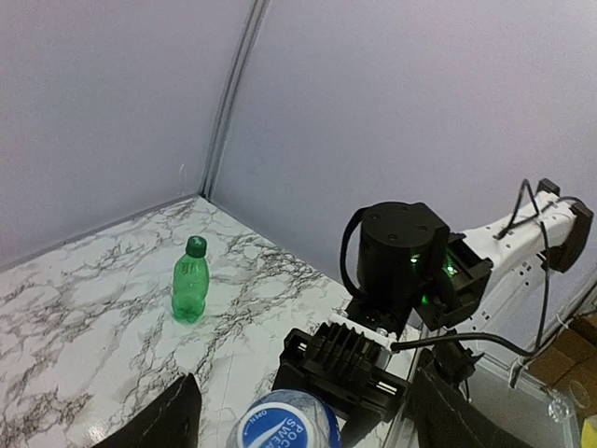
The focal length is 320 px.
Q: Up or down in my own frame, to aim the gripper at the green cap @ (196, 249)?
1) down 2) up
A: 1
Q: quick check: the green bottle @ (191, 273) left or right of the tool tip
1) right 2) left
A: 2
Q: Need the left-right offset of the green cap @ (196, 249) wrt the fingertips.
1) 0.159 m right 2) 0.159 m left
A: 2
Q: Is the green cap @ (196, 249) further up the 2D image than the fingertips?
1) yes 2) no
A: 1
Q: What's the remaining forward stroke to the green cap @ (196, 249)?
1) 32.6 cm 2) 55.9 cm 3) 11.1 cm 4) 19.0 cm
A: 1
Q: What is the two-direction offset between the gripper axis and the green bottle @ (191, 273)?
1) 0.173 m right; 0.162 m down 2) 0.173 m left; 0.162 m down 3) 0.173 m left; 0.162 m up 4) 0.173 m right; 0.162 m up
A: 2
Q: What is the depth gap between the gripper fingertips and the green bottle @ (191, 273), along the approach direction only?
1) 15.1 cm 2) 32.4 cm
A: 2
